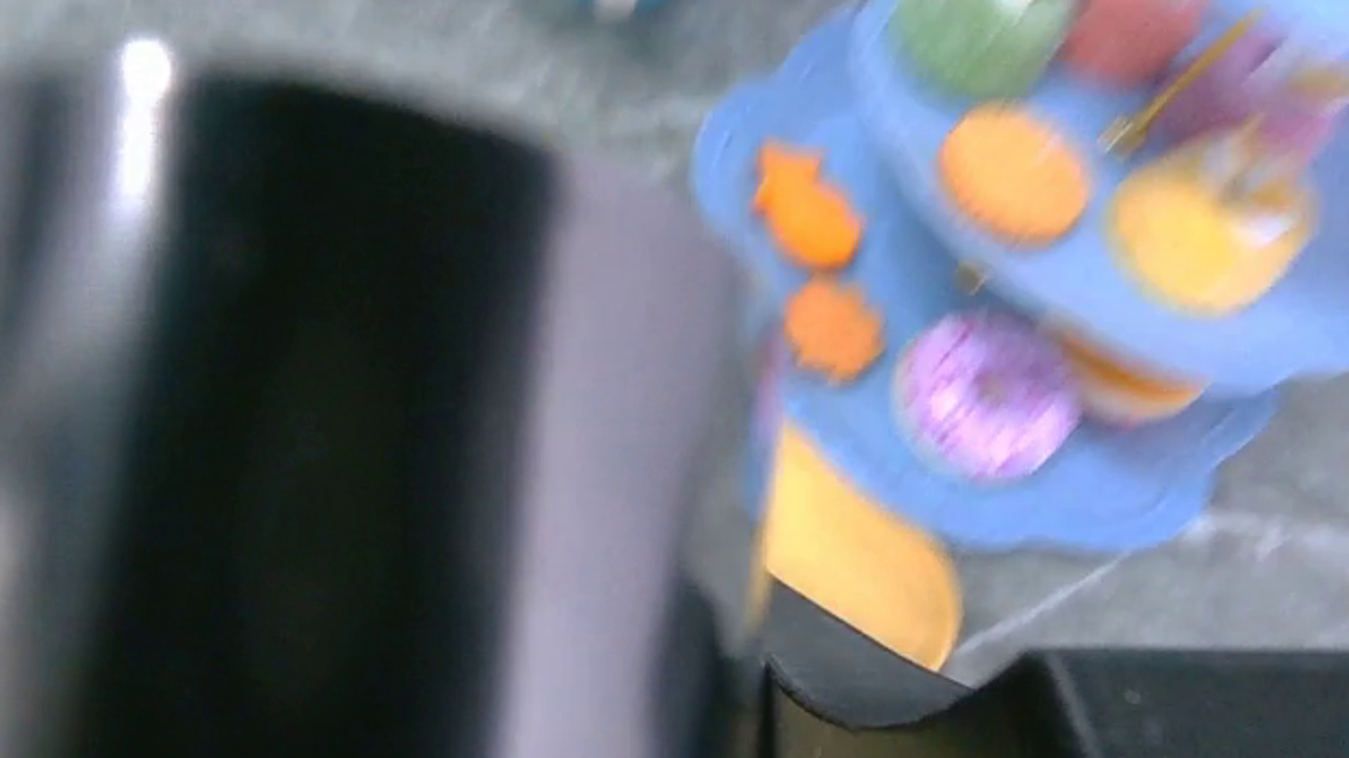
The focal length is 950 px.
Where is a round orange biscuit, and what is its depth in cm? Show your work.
Pixel: (1015, 174)
Endpoints: (959, 122), (1068, 231)
Apparent size = sqrt((1068 - 959)^2 + (231 - 122)^2) = 154 px
Real size ≈ 4.8 cm
Depth = focal length * real size / apparent size = 950 * 4.8 / 154 = 29.6 cm
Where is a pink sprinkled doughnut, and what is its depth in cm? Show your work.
Pixel: (982, 387)
Endpoints: (908, 344), (1062, 446)
Apparent size = sqrt((1062 - 908)^2 + (446 - 344)^2) = 185 px
Real size ≈ 6.8 cm
Depth = focal length * real size / apparent size = 950 * 6.8 / 185 = 34.9 cm
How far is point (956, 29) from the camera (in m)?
0.30
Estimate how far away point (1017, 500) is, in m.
0.37
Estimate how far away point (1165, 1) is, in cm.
31.2
